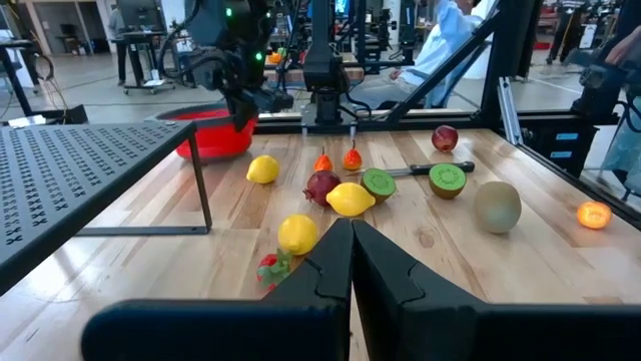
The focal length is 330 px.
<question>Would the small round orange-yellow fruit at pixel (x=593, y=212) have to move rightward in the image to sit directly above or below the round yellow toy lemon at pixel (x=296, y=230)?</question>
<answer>No</answer>
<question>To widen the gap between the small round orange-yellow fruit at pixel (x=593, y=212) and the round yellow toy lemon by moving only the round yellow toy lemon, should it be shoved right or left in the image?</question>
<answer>Left</answer>
